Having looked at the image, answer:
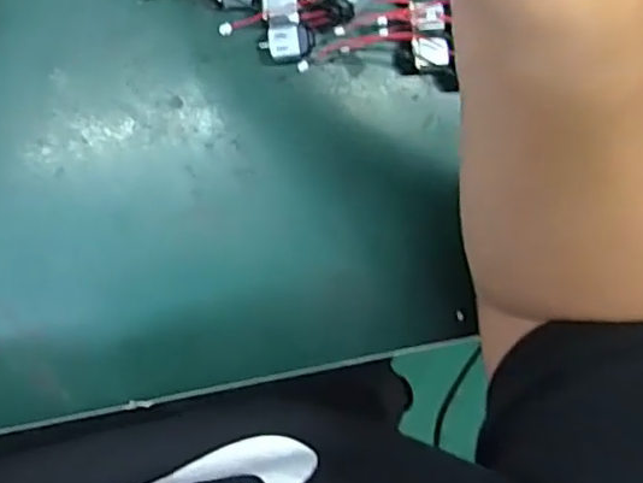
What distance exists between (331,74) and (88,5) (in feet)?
0.459

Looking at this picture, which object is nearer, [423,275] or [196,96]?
[196,96]

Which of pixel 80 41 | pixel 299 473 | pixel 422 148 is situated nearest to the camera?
pixel 299 473

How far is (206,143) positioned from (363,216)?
0.097 metres

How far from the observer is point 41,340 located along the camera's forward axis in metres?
0.357

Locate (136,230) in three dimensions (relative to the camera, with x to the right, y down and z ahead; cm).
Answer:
(-10.1, -0.6, 36.3)

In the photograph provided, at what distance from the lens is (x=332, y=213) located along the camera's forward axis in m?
0.386

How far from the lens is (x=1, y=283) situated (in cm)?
35.2

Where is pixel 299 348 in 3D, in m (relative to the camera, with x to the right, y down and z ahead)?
(-0.014, 0.057, 0.385)

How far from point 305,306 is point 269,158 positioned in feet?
0.276

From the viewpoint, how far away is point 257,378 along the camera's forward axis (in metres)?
0.376

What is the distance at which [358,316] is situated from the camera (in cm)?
39.4

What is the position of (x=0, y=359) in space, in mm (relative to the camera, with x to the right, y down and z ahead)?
(-171, 62, 353)

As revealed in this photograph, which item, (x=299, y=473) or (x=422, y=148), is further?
(x=422, y=148)

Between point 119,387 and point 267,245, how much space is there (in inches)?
4.29

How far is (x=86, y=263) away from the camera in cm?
36.0

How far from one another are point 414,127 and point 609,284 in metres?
0.139

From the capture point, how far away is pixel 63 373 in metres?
0.359

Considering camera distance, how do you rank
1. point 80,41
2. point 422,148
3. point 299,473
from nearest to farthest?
point 299,473 < point 80,41 < point 422,148

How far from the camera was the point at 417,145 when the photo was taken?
1.262ft

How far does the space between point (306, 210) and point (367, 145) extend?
50 mm

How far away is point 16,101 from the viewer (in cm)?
34.4

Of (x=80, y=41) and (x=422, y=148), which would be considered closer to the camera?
(x=80, y=41)
